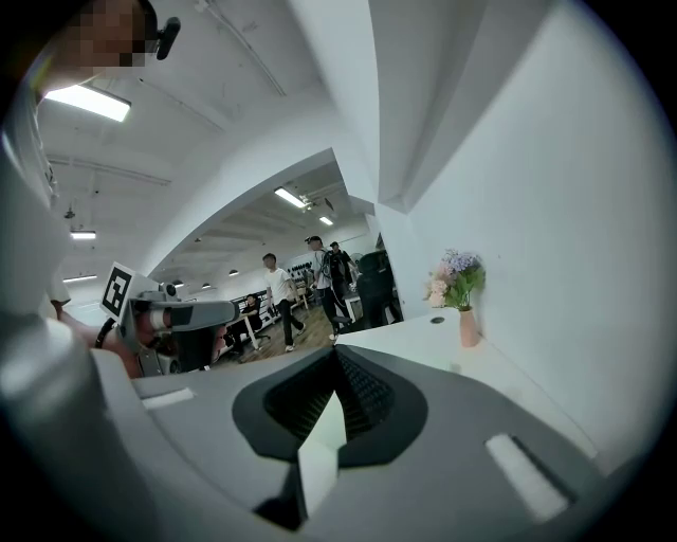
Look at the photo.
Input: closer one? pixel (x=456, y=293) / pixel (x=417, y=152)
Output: pixel (x=456, y=293)
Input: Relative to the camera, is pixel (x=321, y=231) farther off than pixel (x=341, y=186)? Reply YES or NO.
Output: YES
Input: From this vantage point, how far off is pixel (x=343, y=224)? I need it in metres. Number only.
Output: 5.1
